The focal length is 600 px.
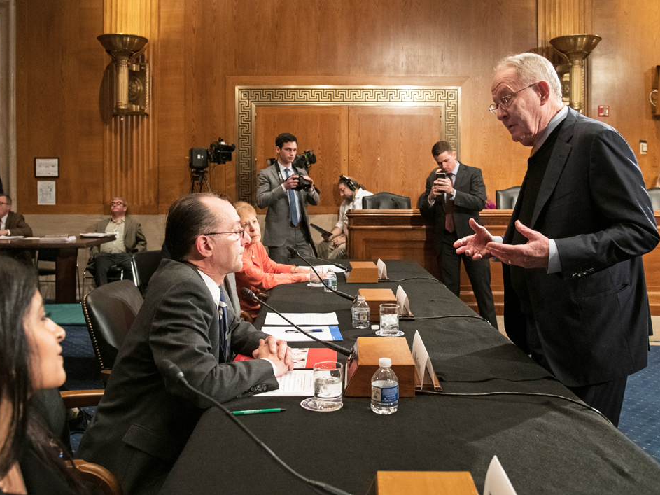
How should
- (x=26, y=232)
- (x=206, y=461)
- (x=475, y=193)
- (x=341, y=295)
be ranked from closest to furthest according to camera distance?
1. (x=206, y=461)
2. (x=341, y=295)
3. (x=475, y=193)
4. (x=26, y=232)

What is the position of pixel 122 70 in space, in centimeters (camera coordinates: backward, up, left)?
(-694, 206, 241)

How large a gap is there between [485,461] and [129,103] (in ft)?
22.6

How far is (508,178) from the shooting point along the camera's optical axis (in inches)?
289

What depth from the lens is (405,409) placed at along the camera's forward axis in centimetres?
138

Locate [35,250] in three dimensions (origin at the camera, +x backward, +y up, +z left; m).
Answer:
(-5.42, -0.03, 2.68)

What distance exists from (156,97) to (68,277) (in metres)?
2.71

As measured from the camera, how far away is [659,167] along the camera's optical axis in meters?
7.40

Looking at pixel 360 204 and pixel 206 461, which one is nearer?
pixel 206 461

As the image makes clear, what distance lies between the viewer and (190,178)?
7.31 meters

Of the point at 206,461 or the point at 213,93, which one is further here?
the point at 213,93

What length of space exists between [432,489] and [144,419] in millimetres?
859

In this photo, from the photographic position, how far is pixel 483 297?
16.1 ft

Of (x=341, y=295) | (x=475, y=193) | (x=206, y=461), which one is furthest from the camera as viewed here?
(x=475, y=193)

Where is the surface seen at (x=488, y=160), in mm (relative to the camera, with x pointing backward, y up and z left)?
(-7330, 1068, -1947)

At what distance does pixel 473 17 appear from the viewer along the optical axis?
7286mm

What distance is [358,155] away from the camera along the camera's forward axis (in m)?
7.31

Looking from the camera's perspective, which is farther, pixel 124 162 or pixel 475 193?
pixel 124 162

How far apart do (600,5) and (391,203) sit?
3678mm

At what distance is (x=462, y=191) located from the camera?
5.15m

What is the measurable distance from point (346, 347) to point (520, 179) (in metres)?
6.04

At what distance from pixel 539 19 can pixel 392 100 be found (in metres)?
2.02

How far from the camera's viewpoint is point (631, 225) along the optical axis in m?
1.68
